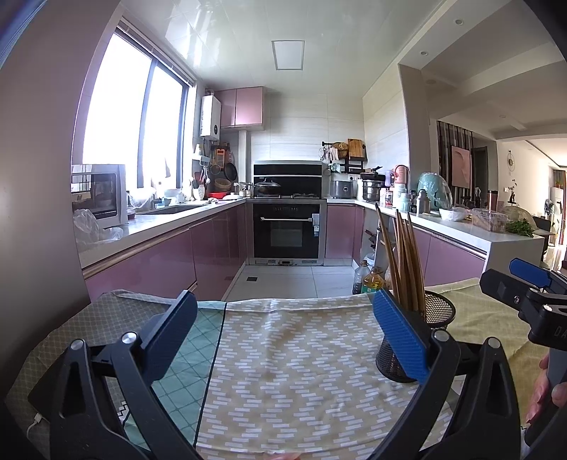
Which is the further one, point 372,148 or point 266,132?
point 266,132

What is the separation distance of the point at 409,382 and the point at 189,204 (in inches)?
77.31

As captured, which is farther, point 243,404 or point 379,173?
point 379,173

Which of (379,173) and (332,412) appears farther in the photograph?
(379,173)

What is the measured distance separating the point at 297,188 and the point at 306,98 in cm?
132.0

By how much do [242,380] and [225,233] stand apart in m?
1.63

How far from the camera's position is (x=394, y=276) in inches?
9.56

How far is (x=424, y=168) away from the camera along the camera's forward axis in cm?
163.1

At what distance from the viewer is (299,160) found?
2.77m

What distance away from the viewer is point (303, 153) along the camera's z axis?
9.312 feet

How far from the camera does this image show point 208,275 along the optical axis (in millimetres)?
1348

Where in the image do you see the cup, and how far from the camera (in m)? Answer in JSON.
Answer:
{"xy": [434, 315], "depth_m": 0.218}

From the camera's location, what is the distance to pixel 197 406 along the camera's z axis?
0.17 meters

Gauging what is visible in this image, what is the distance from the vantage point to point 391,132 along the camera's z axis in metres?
1.91

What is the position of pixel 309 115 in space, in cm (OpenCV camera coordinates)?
(33.4, -157.1, 273.2)

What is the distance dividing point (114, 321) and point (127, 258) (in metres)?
0.37

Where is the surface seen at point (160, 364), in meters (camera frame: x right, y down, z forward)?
(-0.050, 0.054, 0.064)

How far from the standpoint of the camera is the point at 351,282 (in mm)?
2117
